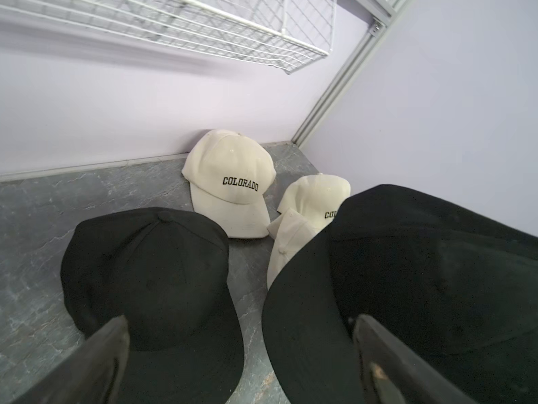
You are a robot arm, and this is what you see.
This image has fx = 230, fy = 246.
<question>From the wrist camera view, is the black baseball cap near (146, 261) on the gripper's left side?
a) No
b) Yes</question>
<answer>b)</answer>
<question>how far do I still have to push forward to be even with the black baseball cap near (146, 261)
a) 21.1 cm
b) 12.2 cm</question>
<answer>b)</answer>
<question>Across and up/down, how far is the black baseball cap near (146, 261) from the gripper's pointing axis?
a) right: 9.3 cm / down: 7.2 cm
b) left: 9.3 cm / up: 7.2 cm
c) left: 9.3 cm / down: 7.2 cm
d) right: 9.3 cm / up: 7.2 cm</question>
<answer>c)</answer>
